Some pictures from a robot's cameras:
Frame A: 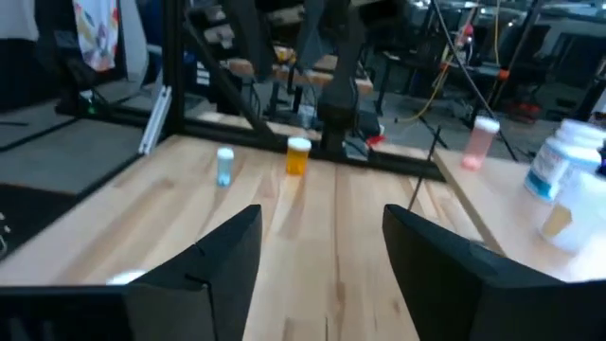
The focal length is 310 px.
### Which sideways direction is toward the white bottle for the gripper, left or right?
right

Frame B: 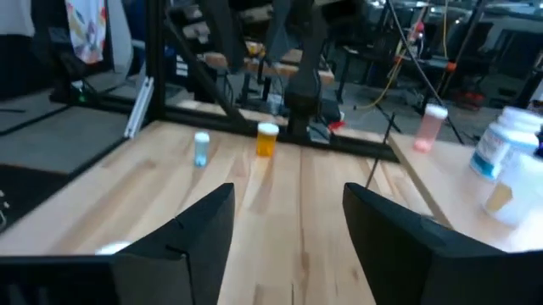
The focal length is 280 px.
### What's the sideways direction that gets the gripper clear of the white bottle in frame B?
left

